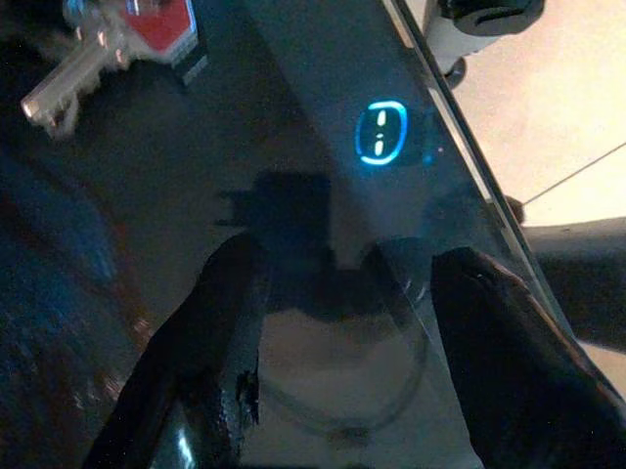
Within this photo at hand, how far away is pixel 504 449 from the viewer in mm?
67

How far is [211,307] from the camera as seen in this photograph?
0.071 m

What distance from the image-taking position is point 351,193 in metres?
0.141

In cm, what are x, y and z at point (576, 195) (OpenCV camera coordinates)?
(47.8, -7.2, 72.7)

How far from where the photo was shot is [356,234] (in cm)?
14.1

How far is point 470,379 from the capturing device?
0.256 ft

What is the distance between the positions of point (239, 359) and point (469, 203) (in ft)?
0.340

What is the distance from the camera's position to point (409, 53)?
0.461 ft

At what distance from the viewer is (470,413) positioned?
7.7cm

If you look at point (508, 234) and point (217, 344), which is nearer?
point (217, 344)

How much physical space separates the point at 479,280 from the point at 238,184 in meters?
0.092

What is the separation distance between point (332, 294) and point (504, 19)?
0.325 metres

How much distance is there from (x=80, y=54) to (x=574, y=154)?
797 mm

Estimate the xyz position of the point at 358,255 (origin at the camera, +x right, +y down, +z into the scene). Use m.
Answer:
(0.015, 0.007, 0.141)

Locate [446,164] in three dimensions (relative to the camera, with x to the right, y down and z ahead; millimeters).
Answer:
(46, -25, 140)

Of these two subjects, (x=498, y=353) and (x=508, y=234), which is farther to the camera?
(x=508, y=234)

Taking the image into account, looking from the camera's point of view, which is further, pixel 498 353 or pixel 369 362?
pixel 369 362

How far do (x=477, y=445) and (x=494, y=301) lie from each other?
1.08 inches

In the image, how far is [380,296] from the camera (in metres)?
0.141

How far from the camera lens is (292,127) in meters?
0.142
